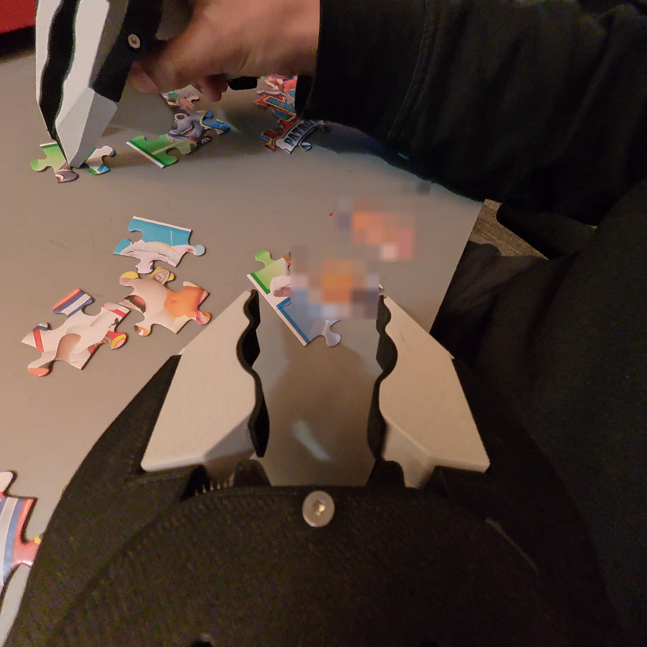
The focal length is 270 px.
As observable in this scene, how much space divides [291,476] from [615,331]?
0.20 metres

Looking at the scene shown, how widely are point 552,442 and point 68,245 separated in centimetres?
30.9

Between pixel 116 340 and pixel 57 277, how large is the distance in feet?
0.18

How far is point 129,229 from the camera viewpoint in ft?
0.60

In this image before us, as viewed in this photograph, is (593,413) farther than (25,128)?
No

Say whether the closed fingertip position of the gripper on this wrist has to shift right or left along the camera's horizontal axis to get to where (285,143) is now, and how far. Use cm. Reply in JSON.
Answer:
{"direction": "left", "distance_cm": 3.5}

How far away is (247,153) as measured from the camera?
237 mm

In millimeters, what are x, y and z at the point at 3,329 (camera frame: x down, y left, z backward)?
(3, 169, -144)

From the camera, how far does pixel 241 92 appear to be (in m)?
0.27

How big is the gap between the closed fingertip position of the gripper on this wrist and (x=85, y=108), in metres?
0.18

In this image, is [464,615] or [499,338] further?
[499,338]

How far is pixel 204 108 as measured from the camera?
0.814 feet

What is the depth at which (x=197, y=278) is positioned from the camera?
0.18 m

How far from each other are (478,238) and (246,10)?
1325 millimetres

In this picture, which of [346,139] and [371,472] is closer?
[371,472]

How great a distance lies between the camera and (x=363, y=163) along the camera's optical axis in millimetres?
264

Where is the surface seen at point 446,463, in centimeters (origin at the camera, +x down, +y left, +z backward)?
(3.2, -2.8, -6.2)

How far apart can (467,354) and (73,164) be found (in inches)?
12.43

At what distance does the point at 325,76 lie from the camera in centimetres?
20.0

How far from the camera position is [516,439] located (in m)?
0.07

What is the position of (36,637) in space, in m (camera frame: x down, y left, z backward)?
(0.046, 0.042, -0.040)

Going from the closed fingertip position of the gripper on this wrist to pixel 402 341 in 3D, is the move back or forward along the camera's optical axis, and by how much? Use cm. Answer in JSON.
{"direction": "back", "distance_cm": 5.3}

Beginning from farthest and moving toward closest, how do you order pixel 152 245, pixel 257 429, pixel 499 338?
pixel 499 338 > pixel 152 245 > pixel 257 429

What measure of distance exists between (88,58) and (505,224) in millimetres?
453

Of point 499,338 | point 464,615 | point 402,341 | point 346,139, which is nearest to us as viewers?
point 464,615

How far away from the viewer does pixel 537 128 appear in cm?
22.0

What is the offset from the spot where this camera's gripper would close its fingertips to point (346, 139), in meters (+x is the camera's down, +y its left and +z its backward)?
(-0.171, -0.023, -0.121)
